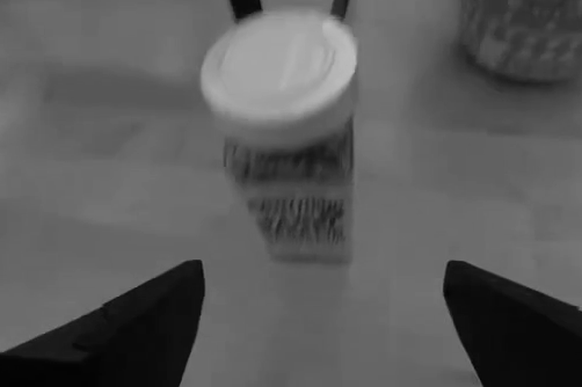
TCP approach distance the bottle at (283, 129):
0.006 metres
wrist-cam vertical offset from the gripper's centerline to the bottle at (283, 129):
up: 0.041 metres
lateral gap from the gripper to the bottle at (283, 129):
left: 0.012 metres
